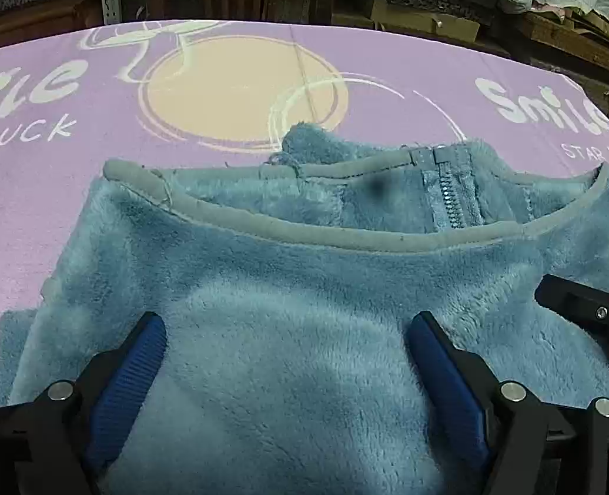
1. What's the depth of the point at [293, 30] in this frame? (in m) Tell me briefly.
The depth is 0.31 m.
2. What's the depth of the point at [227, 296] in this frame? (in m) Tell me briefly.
The depth is 0.11 m.
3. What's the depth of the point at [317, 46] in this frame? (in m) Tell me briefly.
The depth is 0.30 m.
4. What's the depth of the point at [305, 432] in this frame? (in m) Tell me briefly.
The depth is 0.09 m.
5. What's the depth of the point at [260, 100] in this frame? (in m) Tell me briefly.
The depth is 0.23 m.
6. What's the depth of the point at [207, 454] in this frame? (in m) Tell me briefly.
The depth is 0.08 m.
